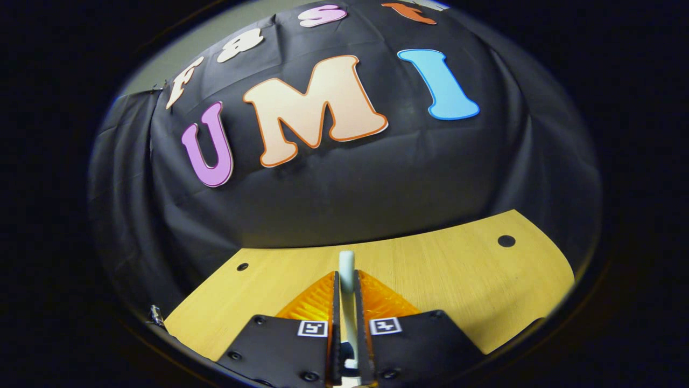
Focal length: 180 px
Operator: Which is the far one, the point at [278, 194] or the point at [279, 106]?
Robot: The point at [278, 194] is farther.
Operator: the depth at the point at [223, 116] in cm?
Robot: Roughly 38.1 centimeters.
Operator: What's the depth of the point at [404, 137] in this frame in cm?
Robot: The camera is 39.6 centimeters from the point at [404, 137].
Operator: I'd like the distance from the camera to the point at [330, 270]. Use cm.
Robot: It's about 43.4 centimeters away.
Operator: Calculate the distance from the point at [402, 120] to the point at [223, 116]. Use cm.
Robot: Around 53.3 centimeters.
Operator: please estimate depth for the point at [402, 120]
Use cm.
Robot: It's roughly 38.0 centimeters from the lens.
